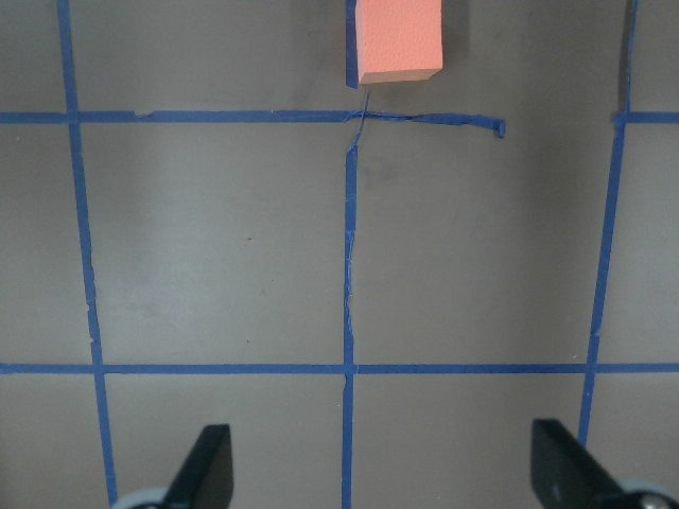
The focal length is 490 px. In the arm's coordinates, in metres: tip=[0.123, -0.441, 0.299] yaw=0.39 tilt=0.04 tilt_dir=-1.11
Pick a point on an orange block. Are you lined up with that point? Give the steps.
Orange block: pixel (399, 48)
Going straight down, the gripper lands at: (354, 268)
Error right in the image ≈ 0.036 m
Error up in the image ≈ 0.177 m
Image right, in the arm's axes = (cos(yaw), sin(yaw)) = (cos(0.39), sin(0.39)) = (0.925, 0.380)
Image up, in the arm's axes = (-sin(yaw), cos(yaw)) = (-0.380, 0.925)
Move = error right × image right + error up × image up = 0.036 × (0.925, 0.380) + 0.177 × (-0.380, 0.925) = (-0.034, 0.177) m
Target = tip + move = (0.123, -0.441) + (-0.034, 0.177) = (0.089, -0.264) m
Distance to move = √((-0.034)² + 0.177²) = 0.180 m
Lined up (within 0.02 m)? 0.180 ≥ 0.02, so no
